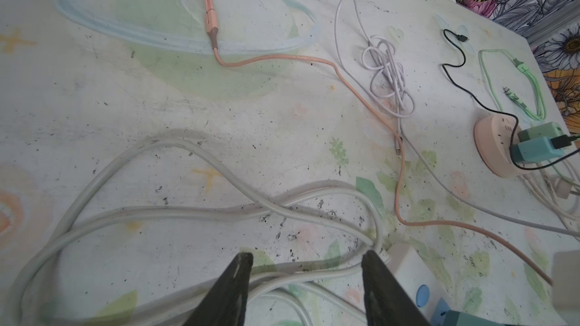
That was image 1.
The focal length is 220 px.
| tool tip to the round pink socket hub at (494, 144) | 15.5 in |
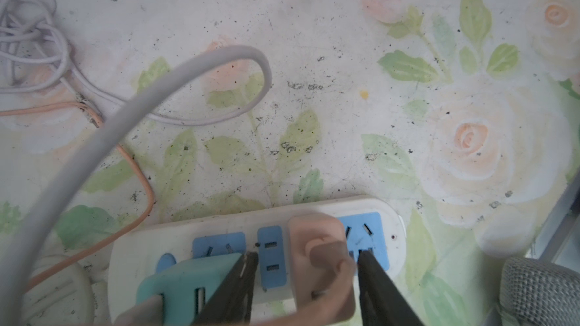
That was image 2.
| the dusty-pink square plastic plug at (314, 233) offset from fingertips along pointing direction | 0.4 in |
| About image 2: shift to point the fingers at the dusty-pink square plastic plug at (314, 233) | 0.2 in to the right; 0.3 in up |
